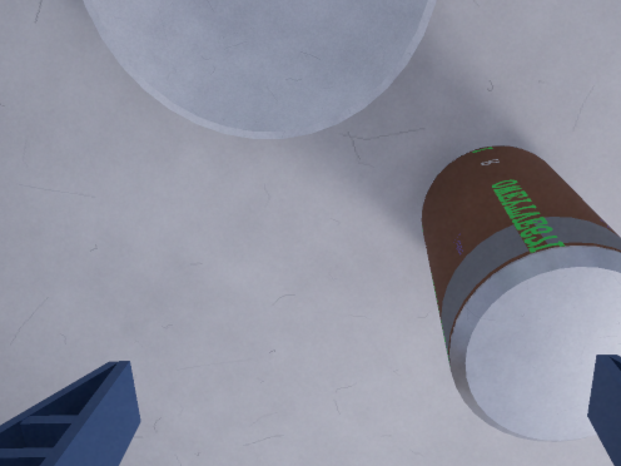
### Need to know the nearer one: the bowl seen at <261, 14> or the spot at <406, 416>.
the bowl seen at <261, 14>

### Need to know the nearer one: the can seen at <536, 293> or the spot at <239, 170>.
the can seen at <536, 293>

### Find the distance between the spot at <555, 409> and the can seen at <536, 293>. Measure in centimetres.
Roughly 3.9 centimetres.

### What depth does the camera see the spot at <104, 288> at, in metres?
0.311 metres, roughly.

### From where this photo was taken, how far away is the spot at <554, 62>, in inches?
Depth: 9.8 inches.

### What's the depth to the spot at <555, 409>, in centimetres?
Depth: 17.0 centimetres.

